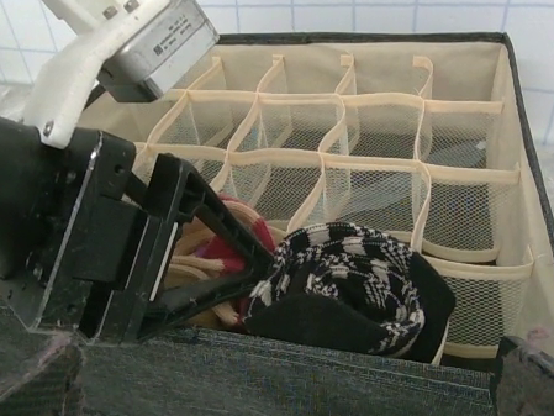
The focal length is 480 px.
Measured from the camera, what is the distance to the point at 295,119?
0.404 m

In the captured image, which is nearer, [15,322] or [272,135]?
[15,322]

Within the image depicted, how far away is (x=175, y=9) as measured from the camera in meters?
0.181

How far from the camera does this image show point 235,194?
13.71 inches

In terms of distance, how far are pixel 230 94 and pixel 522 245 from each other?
0.248 metres

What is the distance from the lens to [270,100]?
386 millimetres

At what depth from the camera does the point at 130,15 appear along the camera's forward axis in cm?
17.3

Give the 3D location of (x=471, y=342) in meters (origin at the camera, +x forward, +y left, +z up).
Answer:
(0.275, -0.110, -0.076)

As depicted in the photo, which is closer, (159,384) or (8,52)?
(159,384)

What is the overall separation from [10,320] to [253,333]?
11.1 cm

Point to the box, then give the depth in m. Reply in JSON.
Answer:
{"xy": [370, 398], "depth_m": 0.183}

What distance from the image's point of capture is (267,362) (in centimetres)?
18.4

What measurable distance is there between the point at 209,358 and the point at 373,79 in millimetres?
309

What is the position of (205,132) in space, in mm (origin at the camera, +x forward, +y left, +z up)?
(437, 65, 69)

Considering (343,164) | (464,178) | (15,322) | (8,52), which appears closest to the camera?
(15,322)

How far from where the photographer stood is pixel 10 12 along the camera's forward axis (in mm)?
660

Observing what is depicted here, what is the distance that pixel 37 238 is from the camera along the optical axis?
0.520 feet

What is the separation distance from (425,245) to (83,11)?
24.6cm
